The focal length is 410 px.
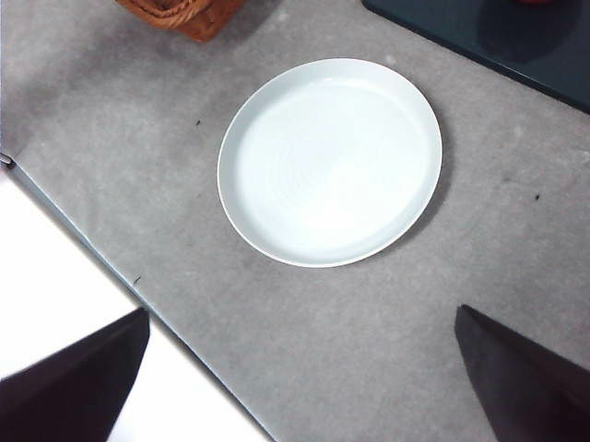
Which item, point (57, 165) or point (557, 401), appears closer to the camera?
point (557, 401)

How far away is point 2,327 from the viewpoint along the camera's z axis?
0.390 m

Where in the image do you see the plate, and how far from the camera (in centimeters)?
(330, 161), 35.2 centimeters

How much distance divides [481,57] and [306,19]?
0.557 ft

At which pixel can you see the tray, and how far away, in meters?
[498, 38], 0.346 meters

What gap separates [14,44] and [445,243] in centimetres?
56.1

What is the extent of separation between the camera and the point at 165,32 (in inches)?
17.84

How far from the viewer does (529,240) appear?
0.297 metres

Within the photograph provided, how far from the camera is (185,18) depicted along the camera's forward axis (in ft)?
1.224

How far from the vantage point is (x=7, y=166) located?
1.506 feet

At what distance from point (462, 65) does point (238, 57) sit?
21.2 centimetres

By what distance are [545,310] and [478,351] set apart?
8.35 inches

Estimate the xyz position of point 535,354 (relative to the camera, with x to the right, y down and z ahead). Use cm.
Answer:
(5.1, 2.9, 9.1)

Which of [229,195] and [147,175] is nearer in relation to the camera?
[229,195]

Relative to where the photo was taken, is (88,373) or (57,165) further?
(57,165)

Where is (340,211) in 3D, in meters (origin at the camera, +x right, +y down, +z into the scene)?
(0.031, -0.007, 0.336)

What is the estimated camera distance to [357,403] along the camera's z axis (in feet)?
0.961

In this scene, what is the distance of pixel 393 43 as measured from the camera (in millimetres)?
375

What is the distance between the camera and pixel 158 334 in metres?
0.350
